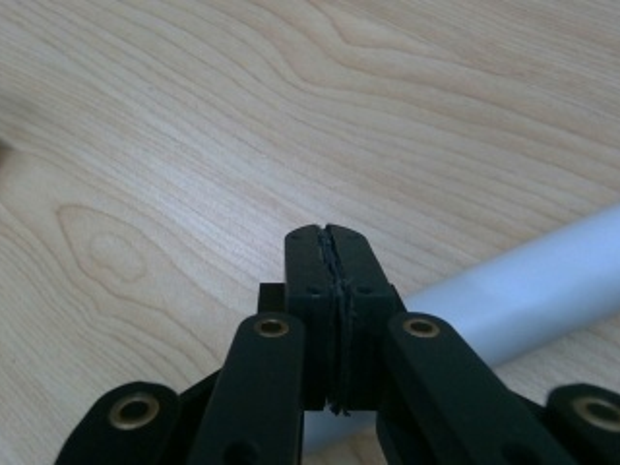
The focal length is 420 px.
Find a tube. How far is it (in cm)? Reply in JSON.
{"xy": [578, 276], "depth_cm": 11.0}
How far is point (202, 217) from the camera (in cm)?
14.4
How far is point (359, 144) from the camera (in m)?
0.148
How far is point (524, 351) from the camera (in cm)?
11.2
